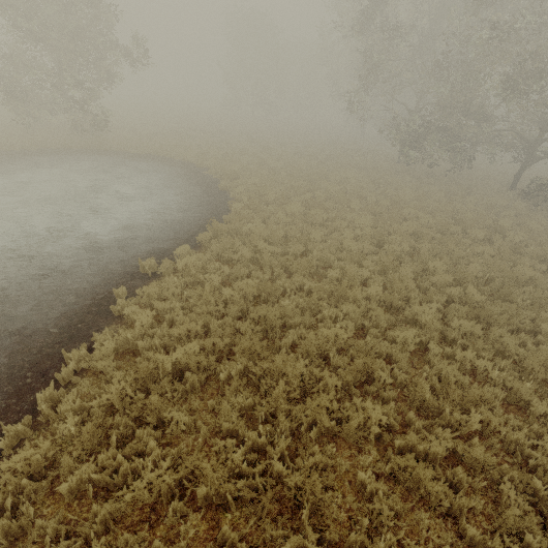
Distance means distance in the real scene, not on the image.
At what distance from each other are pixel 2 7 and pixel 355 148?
24741mm

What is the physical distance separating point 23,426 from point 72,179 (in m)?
14.8

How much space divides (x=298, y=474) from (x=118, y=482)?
2342 mm

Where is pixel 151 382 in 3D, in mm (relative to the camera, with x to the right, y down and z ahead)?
(-1934, 1726, 5259)

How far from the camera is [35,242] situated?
1052 cm

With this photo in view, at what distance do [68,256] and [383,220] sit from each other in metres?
11.5

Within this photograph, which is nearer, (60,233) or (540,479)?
(540,479)

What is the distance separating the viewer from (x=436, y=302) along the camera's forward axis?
8781mm

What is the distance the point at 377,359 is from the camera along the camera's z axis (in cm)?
637

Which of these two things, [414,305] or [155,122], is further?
[155,122]

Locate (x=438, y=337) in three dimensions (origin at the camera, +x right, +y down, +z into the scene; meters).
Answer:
(4.03, 1.56, 7.82)

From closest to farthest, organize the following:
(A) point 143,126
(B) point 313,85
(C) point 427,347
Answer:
(C) point 427,347 < (A) point 143,126 < (B) point 313,85

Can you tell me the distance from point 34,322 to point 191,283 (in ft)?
11.2

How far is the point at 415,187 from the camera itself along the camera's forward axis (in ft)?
67.7

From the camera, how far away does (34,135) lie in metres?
21.1

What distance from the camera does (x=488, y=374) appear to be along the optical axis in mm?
6395

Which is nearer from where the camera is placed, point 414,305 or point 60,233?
point 414,305

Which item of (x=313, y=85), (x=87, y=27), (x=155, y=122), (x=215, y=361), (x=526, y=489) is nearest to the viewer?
(x=526, y=489)

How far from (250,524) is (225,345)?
3.45 meters

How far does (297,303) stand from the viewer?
26.5 ft
